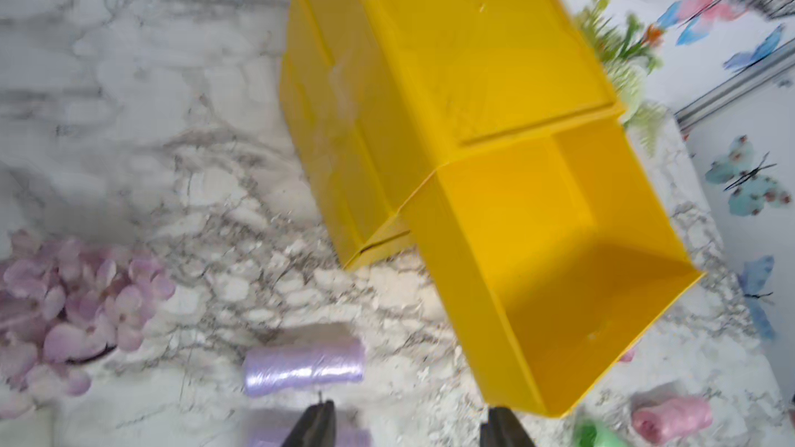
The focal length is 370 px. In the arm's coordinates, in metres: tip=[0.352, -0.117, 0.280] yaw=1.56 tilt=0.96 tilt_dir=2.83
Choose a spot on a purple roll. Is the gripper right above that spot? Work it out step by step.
Purple roll: at (279, 368)
Going straight down, the gripper lands at: (282, 401)
Error right in the image ~ -0.008 m
Error up in the image ~ 0.024 m
Image right, in the arm's axes = (cos(yaw), sin(yaw)) = (cos(1.56), sin(1.56)) = (0.011, 1.000)
Image up, in the arm's axes = (-sin(yaw), cos(yaw)) = (-1.000, 0.011)
Move = error right * image right + error up * image up = -0.008 * (0.011, 1.000) + 0.024 * (-1.000, 0.011) = (-0.024, -0.008) m
Target = tip + move = (0.352, -0.117) + (-0.024, -0.008) = (0.328, -0.125) m
Distance to move = sqrt((-0.024)**2 + (-0.008)**2) = 0.025 m
Lined up (within 0.02 m)? 0.025 >= 0.02, so no
